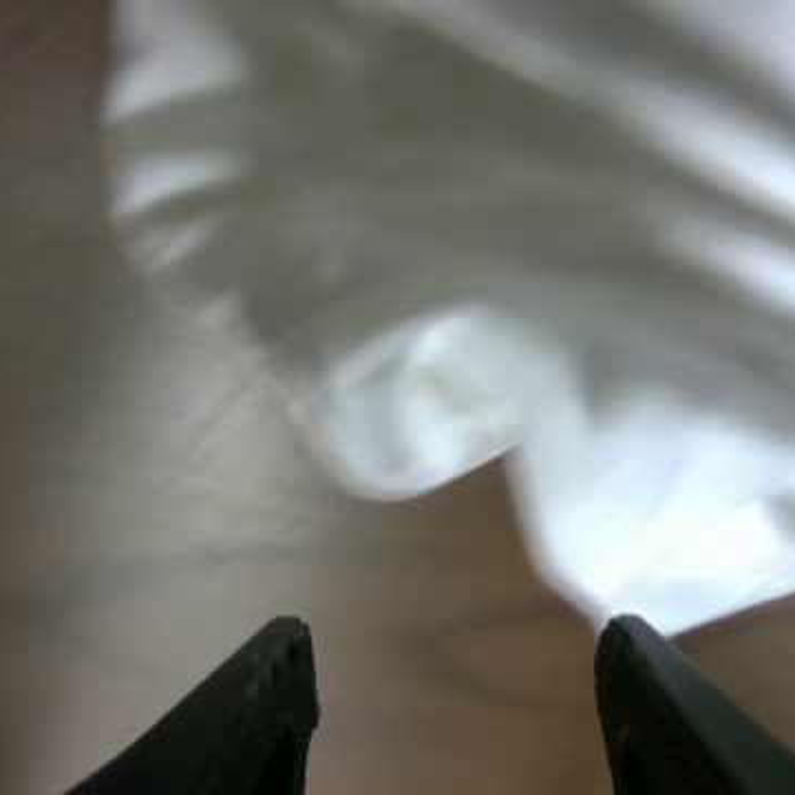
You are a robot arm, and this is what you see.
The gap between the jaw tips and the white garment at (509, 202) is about 9.5 centimeters.
